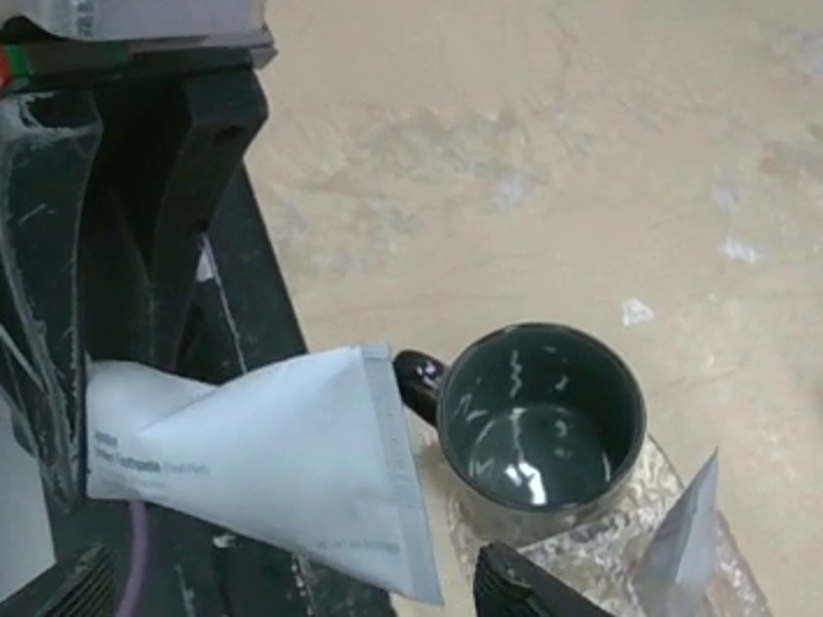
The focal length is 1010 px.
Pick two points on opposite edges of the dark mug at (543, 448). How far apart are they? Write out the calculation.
Actual size ≈ 9.5 cm
Endpoints: (498, 331), (572, 524)
Apparent size = √((572 − 498)² + (524 − 331)²) = 207 px
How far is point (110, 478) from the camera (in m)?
0.244
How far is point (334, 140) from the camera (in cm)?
66.2
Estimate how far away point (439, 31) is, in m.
0.690
